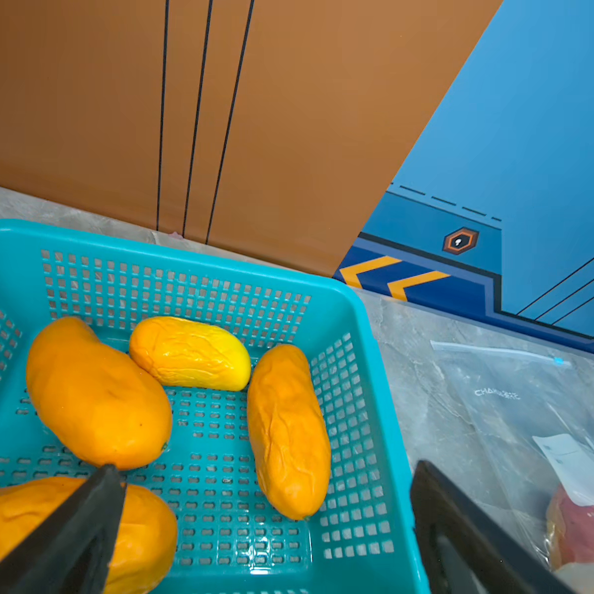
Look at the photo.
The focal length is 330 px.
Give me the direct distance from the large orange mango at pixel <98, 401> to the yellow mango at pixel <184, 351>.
approx. 8.0 centimeters
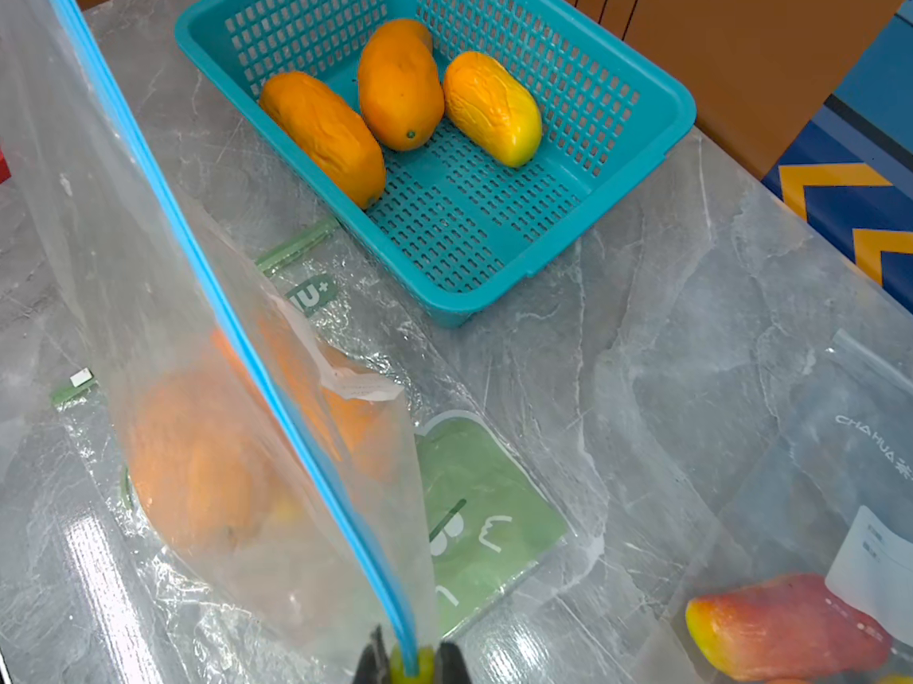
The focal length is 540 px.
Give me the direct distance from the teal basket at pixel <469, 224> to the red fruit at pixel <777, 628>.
approx. 35.3 centimeters
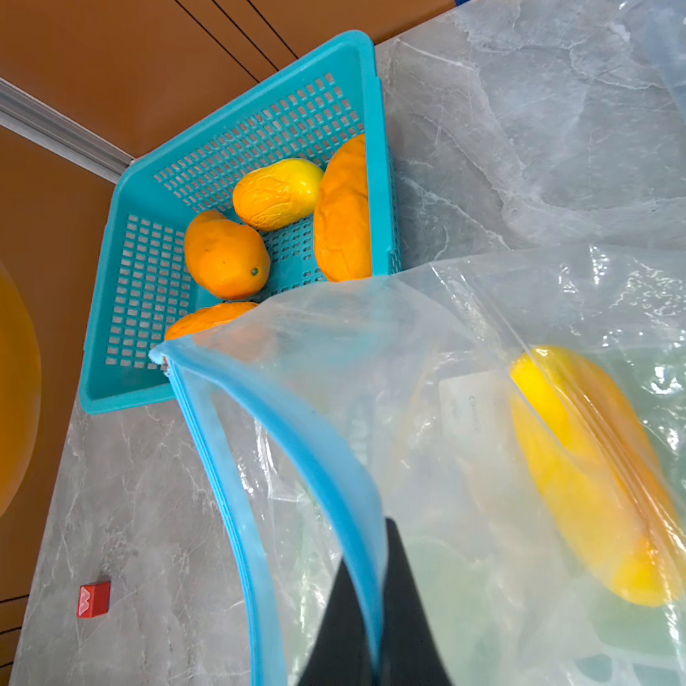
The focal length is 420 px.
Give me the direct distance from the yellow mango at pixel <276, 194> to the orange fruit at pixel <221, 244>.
approx. 7.2 centimeters
